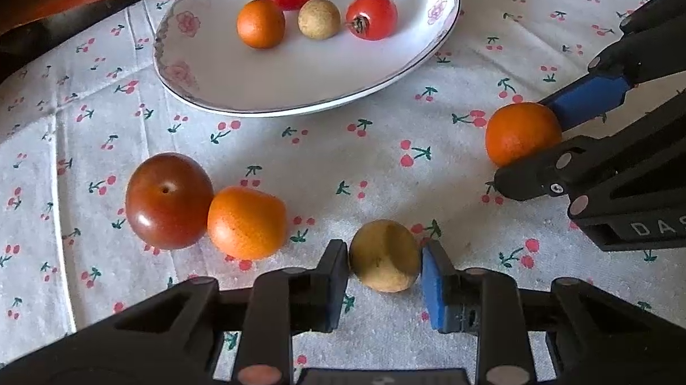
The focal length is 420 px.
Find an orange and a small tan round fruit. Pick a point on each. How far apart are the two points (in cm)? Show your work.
Orange: at (246, 223), depth ≈ 15.6 cm
Small tan round fruit: at (384, 255), depth ≈ 14.4 cm
Difference in the image plane ≈ 5.4 cm
Depth difference = 15.6 − 14.4 = 1.2 cm
Distance = √(difference in the image plane² + depth difference²) = √(5.4² + 1.2²) = 5.5 cm
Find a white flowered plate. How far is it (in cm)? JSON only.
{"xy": [266, 94], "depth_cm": 22.0}
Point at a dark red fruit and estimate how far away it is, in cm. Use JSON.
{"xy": [168, 200], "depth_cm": 15.3}
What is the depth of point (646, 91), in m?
0.211
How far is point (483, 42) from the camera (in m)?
0.245
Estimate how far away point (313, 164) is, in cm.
20.2
